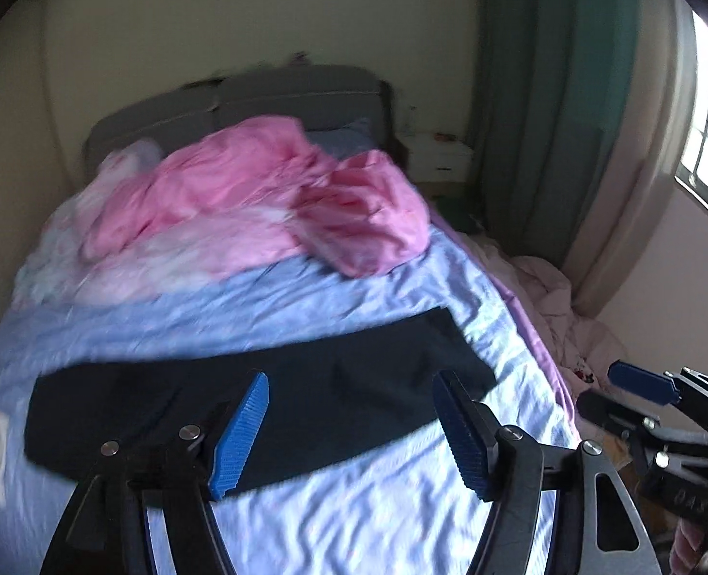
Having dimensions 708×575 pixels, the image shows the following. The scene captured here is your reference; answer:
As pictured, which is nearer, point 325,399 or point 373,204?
point 325,399

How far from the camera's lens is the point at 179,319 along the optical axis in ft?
1.717

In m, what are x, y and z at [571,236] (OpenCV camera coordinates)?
(1.002, -0.244, 1.092)

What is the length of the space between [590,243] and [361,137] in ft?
3.733

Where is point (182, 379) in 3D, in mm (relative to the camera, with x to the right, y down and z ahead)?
(-290, 154, 428)

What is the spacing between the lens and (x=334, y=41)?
1.298 meters

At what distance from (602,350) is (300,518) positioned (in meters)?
1.285

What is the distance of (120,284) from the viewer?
53.1 cm

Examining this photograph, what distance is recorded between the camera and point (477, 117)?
1.605 m

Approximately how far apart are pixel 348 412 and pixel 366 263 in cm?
30.9

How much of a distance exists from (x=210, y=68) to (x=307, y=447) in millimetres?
1912

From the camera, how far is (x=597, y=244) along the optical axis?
3.040 ft

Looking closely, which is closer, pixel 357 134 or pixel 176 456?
pixel 176 456

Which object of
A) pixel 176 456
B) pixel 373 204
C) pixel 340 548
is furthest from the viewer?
pixel 373 204

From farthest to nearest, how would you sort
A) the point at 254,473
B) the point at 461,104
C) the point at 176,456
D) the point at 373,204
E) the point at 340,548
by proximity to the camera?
1. the point at 461,104
2. the point at 373,204
3. the point at 254,473
4. the point at 340,548
5. the point at 176,456

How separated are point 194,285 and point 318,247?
0.922 ft

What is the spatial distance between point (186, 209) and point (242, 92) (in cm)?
105.0

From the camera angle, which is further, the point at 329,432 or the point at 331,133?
the point at 331,133

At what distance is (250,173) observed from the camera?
77.1 centimetres

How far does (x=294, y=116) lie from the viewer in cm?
133.4

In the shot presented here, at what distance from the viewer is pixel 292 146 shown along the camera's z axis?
88.1 cm

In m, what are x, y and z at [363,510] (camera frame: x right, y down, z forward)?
(0.014, 0.302, 0.322)

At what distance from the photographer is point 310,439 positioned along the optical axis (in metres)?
0.390
